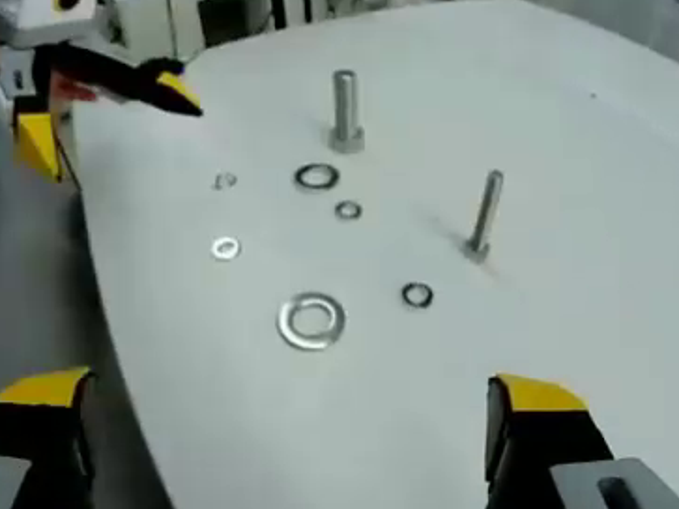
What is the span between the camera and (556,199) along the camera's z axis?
0.934 feet

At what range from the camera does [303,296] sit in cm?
22.7

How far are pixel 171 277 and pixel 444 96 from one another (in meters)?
0.341

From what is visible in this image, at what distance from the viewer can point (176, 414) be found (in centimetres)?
17.4

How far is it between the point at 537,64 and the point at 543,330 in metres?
0.478

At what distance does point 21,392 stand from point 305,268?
0.180 m

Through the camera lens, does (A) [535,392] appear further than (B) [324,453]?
No

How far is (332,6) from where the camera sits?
77.62 inches

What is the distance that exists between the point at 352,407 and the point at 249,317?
0.077 meters

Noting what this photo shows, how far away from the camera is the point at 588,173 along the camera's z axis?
1.019ft

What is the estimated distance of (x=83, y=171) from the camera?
324 mm

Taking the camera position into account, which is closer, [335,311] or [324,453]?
[324,453]

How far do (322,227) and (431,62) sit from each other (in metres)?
0.350

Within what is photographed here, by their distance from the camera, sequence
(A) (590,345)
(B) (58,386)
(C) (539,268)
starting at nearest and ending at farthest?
1. (B) (58,386)
2. (A) (590,345)
3. (C) (539,268)

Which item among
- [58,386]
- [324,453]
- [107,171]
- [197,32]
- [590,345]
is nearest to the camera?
[58,386]

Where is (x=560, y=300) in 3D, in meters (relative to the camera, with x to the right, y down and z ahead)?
(0.138, 0.032, 0.220)

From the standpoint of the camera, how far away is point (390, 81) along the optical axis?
43.8 centimetres

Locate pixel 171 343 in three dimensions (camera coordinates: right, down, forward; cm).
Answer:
(-9.1, 5.1, 20.2)

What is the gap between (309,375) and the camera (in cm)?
19.3

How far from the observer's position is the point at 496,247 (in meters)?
0.250

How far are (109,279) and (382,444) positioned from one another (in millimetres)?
196

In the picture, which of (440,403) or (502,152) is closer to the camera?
(440,403)

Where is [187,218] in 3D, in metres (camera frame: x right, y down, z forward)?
(-0.110, -0.026, 0.274)
